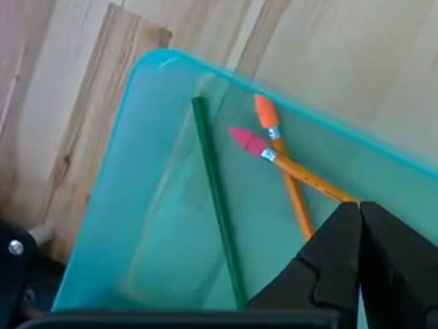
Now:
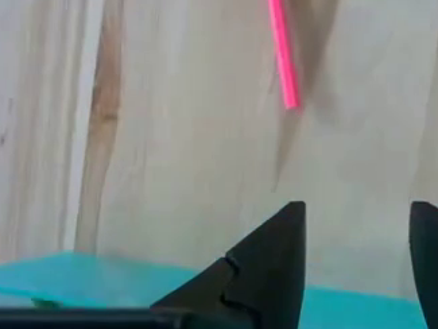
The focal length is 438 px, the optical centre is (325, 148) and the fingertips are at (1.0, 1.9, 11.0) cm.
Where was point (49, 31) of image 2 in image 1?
out of view
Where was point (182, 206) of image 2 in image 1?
[344, 61]
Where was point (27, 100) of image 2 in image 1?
out of view
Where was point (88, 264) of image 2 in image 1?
[249, 85]
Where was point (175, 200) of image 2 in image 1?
[340, 54]
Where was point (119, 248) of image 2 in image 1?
[274, 81]
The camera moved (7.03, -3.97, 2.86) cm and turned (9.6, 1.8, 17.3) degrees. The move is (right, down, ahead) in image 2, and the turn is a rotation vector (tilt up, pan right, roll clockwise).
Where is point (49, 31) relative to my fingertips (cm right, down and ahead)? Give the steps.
Same point in image 1: out of view, so can't triangulate
Depth by eye ≈ 23.2 cm
Right of the camera ≈ -14.8 cm
Down from the camera ≈ -6.2 cm
Offset = (right, down, depth) - fingertips = (-14.8, -6.2, 23.2) - (1.0, 1.9, 11.0) = (-15.8, -8.1, 12.2) cm
Would closing now pinch that exact spot? no
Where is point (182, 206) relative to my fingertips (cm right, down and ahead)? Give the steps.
Same point in image 1: (344, 61)
Lens distortion: small
Corrected for the turn = (344, 61) rotated by (-9.6, -1.8, -17.3) degrees = (315, 135)
Parallax in x = 315 - 182 = 133 px
Pixels from centre = 315 - 325 = -10 px
Depth = (focal length × move right - pixels from centre × move ahead) / parallax = (438 × 7.03 - (-10) × 2.86) / 133 = (3079.14 - (-28.6)) / 133 = 3107.74 / 133 = 23.4 cm
Right of the camera = (x - centre x) × depth / focal length = (182 - 325) × 23.4 / 438 = -7.6 cm
Down from the camera = (y - centre y) × depth / focal length = (206 - 148) × 23.4 / 438 = 3.1 cm
Offset = (right, down, depth) - fingertips = (-7.6, 3.1, 23.4) - (1.0, 1.9, 11.0) = (-8.6, 1.2, 12.4) cm
Would closing now pinch that exact spot? no
